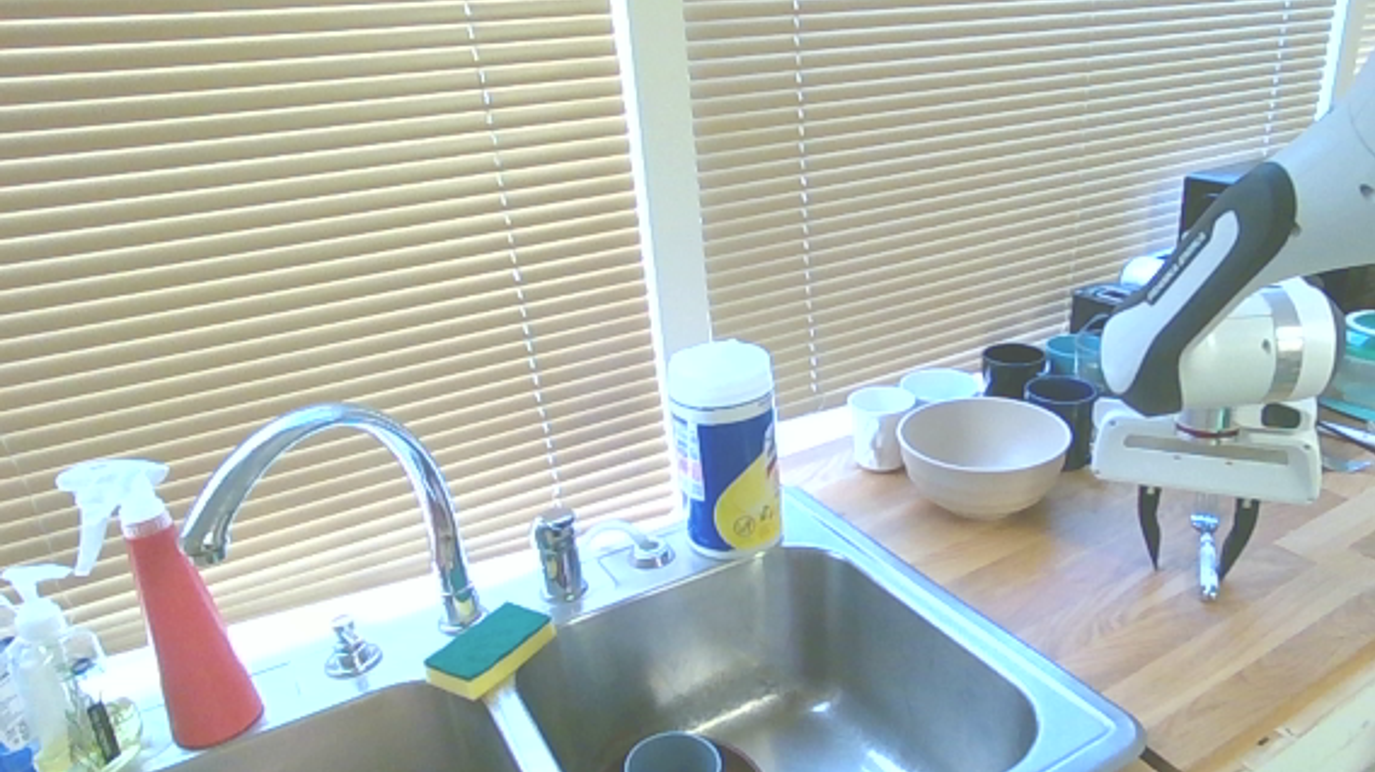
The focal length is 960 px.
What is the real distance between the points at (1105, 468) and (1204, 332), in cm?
27.9
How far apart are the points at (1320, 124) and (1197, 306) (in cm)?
13.4
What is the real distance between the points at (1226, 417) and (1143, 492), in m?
0.123
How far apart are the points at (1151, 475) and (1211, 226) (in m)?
0.345
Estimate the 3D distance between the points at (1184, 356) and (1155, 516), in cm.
28.1
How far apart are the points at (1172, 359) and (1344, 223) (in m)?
0.169
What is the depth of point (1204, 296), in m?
0.642
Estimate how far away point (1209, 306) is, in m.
0.645
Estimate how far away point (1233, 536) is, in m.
0.913
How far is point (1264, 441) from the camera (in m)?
0.853
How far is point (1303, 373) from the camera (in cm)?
72.5
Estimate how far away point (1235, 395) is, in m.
0.737
